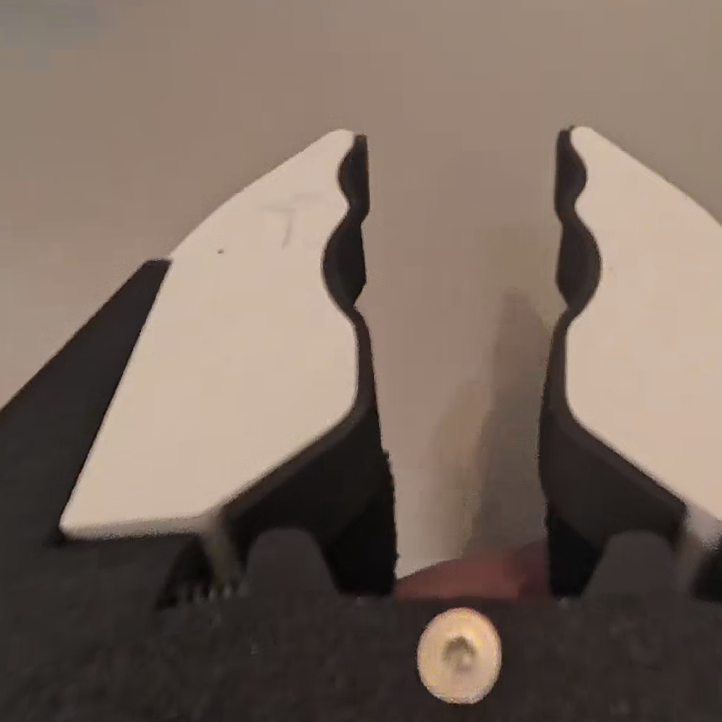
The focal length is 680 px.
which of the spot at pixel (401, 278) and the spot at pixel (21, 20) does the camera see from farther away
(a) the spot at pixel (401, 278) (b) the spot at pixel (21, 20)
b
Which is nearest the camera out of the spot at pixel (199, 309) and the spot at pixel (204, 626)?
(a) the spot at pixel (199, 309) (b) the spot at pixel (204, 626)
b
Please report the distance between the lens and the spot at pixel (275, 686).
(a) 28mm (b) 7mm (c) 14mm (d) 56mm
d
What's the camera depth reading for the spot at pixel (490, 445)?
(a) 368mm (b) 174mm
b
camera to the spot at pixel (5, 226) distance pls
(a) 649mm (b) 412mm (c) 262mm
c
